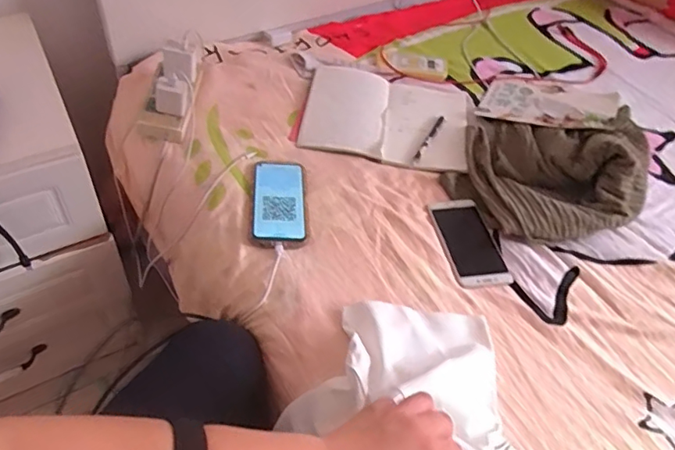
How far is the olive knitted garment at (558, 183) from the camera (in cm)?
80.1
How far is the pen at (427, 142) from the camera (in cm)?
88.3
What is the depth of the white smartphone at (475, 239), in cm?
74.9
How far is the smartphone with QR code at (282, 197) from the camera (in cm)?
77.2
